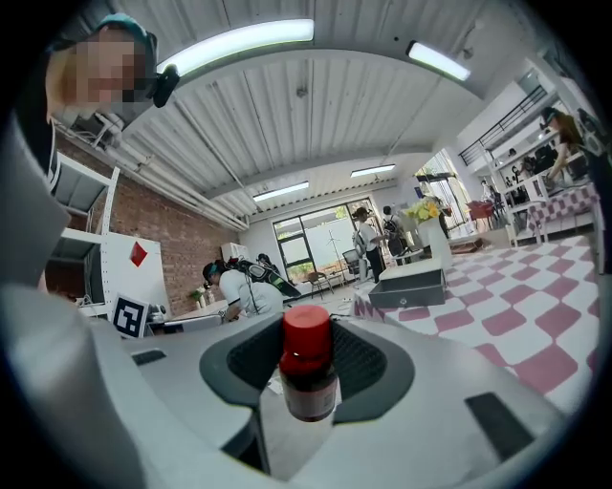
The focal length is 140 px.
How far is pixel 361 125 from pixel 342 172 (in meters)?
1.52

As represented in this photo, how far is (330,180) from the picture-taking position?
3.83m

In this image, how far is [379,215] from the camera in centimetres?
454.9

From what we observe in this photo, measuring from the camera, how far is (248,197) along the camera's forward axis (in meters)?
3.37

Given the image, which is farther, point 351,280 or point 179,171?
point 351,280

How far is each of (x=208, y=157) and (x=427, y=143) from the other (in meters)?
5.01

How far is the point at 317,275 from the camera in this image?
4.03 m

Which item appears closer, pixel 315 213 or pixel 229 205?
pixel 229 205

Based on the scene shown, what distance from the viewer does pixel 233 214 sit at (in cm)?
400.9

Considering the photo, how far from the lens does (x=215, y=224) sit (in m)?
3.27

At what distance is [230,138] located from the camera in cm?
168.5

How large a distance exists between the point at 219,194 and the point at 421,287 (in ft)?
10.73

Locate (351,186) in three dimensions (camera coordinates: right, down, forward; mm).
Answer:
(1499, -1812, 4557)

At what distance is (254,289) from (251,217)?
368.5 cm

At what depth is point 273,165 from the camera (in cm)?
259.4

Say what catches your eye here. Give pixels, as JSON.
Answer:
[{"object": "small bottle", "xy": [308, 374]}]

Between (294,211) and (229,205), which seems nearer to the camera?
(229,205)

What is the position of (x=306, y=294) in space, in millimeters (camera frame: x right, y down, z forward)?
(-4, 1594, 4106)
